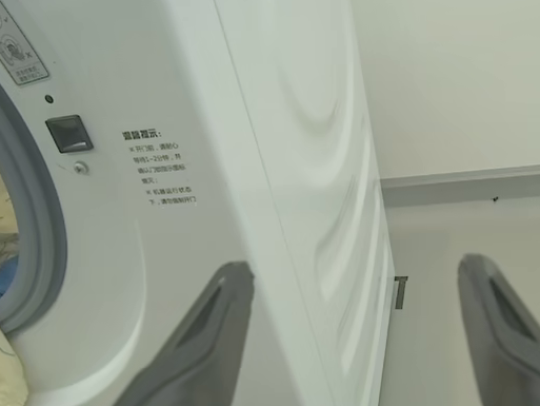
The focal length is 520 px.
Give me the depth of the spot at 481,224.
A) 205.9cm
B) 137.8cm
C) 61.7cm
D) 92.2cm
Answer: D
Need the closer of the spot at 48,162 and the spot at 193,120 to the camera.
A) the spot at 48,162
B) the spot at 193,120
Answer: B
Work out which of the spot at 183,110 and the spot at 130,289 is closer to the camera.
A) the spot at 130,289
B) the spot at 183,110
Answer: B
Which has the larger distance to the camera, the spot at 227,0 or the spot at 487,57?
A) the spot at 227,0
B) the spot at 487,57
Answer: B
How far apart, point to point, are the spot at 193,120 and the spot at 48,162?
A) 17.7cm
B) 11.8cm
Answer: B
